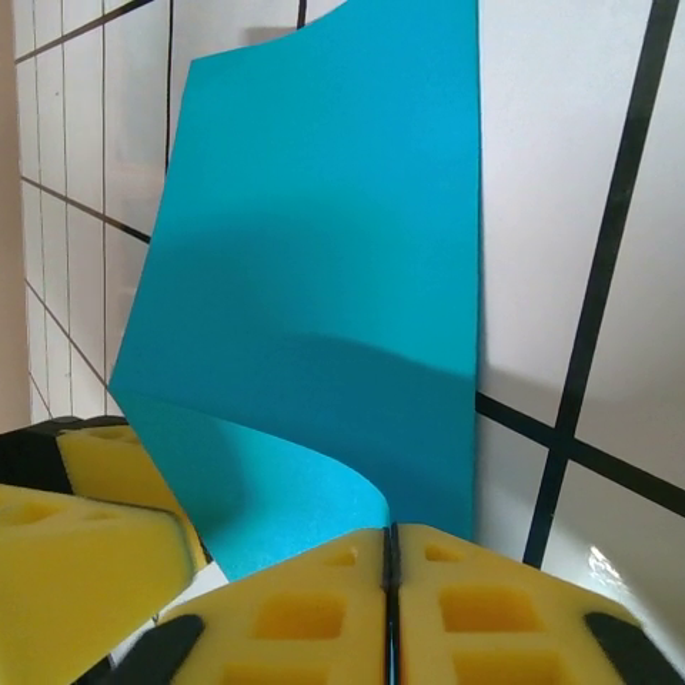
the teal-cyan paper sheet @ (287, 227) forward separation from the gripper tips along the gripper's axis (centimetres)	8
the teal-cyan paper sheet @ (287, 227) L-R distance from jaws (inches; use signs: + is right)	-1
